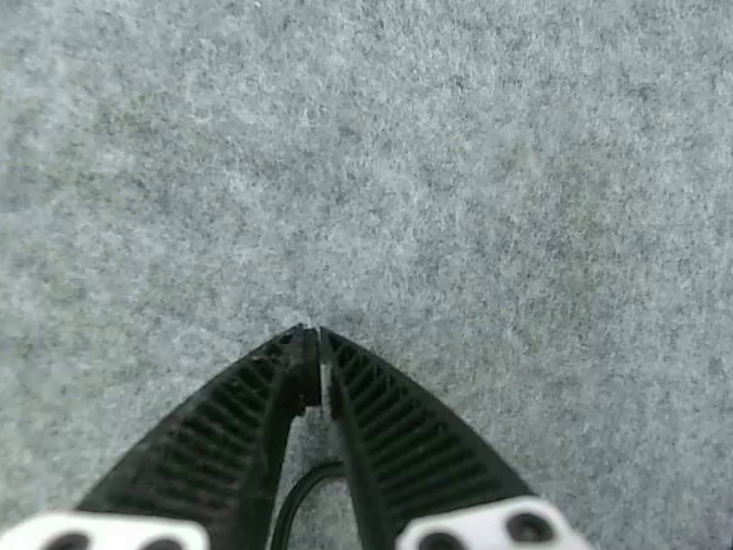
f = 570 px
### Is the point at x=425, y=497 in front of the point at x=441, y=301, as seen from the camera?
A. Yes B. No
A

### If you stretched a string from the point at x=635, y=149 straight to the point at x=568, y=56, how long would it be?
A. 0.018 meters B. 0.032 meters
B

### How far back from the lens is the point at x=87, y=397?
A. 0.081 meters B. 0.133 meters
B

